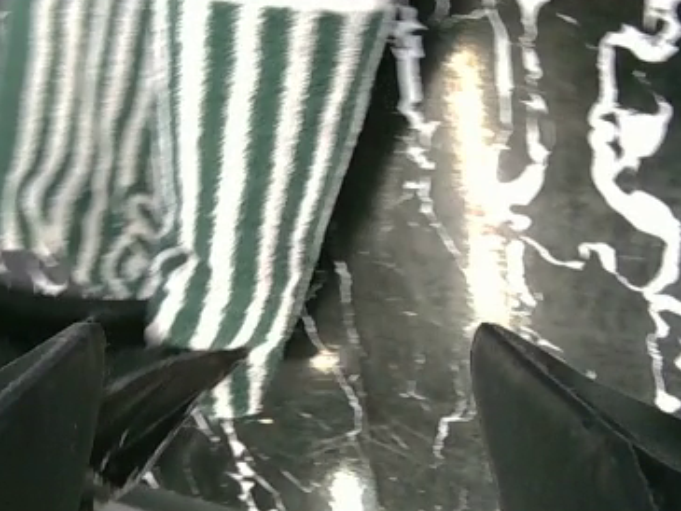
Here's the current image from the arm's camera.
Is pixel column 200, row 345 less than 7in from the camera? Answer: No
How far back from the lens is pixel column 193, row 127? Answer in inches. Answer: 9.8in
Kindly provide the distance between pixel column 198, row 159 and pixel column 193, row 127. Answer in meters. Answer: 0.012m
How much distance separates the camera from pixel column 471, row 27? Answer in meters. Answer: 0.256m
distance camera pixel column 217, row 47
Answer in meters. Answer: 0.232m
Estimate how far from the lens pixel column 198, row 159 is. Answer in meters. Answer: 0.255m
